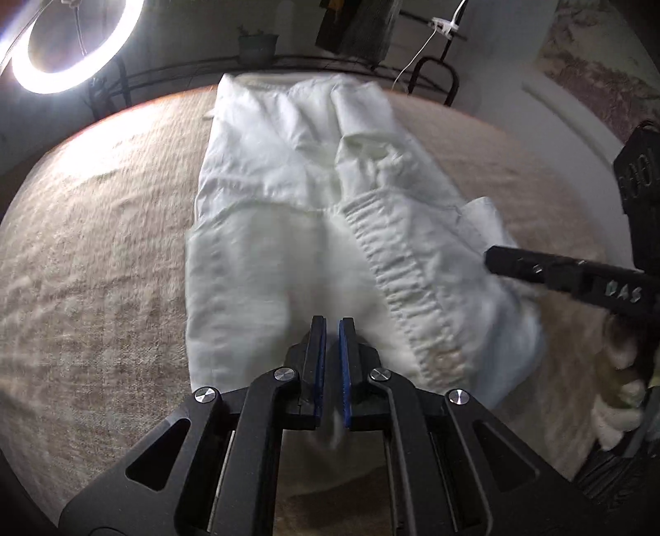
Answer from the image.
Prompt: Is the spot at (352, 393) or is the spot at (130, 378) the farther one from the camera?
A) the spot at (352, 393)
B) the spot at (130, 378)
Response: B) the spot at (130, 378)

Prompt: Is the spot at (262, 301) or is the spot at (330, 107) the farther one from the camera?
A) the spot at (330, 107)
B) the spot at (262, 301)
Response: A) the spot at (330, 107)

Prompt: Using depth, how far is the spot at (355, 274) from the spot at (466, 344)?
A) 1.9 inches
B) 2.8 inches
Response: B) 2.8 inches

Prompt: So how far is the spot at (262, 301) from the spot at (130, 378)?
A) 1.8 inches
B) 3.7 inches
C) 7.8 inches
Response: B) 3.7 inches

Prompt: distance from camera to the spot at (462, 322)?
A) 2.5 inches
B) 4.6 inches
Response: B) 4.6 inches

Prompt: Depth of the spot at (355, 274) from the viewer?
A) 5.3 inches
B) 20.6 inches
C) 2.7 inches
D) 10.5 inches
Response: A) 5.3 inches

